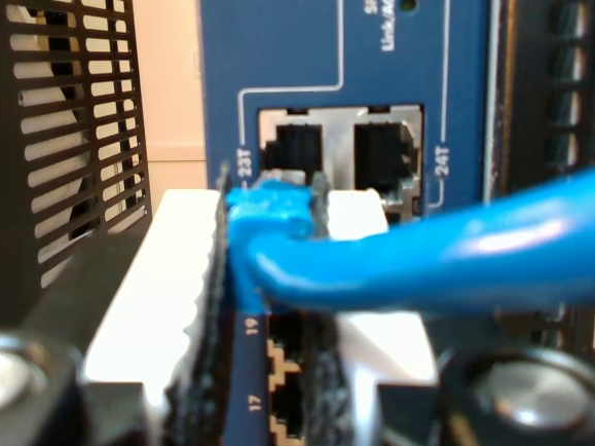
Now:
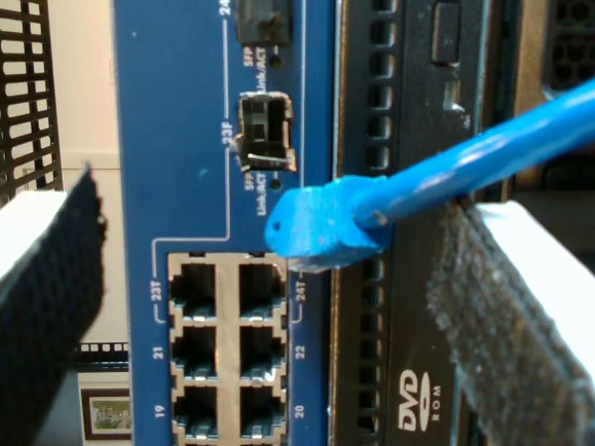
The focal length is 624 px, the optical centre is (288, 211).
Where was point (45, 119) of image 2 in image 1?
[130, 101]
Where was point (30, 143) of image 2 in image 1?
[115, 124]
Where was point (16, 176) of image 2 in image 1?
[101, 157]
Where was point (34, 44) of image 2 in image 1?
[118, 22]
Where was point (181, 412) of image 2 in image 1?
[279, 336]
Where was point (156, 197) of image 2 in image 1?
[244, 32]
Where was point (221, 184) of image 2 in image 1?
[331, 7]
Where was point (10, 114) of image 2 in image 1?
[95, 92]
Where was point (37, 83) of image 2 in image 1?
[121, 63]
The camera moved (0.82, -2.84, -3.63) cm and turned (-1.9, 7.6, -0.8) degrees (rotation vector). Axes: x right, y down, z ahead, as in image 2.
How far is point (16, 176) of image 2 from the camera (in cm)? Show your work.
Same point in image 1: (101, 157)
Lens distortion: small
Without the rotation = (101, 157) rotated by (1.9, -7.6, 0.8) degrees = (7, 129)
Parallax in y = 129 - 176 = -47 px
Pixels from centre = 129 - 211 = -82 px
Depth = (focal length × move down - pixels from centre × move ahead) / parallax = (624 × (-2.84) - (-82) × (-3.63)) / (-47) = (-1772.16 - 297.66) / (-47) = -2069.82 / (-47) = 44.0 cm
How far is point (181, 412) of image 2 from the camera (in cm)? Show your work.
Same point in image 1: (279, 336)
Lens distortion: small
Without the rotation = (279, 336) rotated by (1.9, -7.6, 0.8) degrees = (194, 315)
Parallax in y = 315 - 412 = -97 px
Pixels from centre = 315 - 211 = 104 px
Depth = (focal length × move down - pixels from centre × move ahead) / parallax = (624 × (-2.84) - 104 × (-3.63)) / (-97) = (-1772.16 - (-377.52)) / (-97) = -1394.64 / (-97) = 14.4 cm
